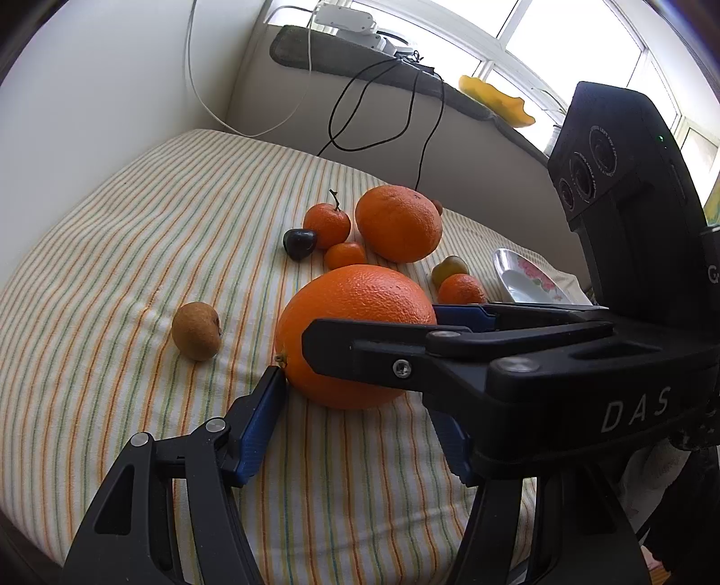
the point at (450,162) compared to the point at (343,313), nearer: point at (343,313)
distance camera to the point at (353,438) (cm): 11.6
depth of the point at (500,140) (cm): 42.8
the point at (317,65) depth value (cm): 33.7
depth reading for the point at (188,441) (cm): 6.3
